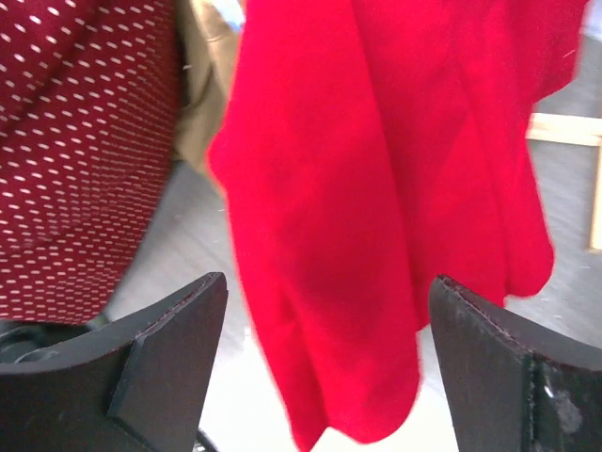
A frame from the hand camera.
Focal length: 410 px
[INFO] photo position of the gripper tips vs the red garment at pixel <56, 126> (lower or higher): lower
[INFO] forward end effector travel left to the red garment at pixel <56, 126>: 16.4 centimeters
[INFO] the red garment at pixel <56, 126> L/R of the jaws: left
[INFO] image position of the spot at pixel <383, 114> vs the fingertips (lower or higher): higher
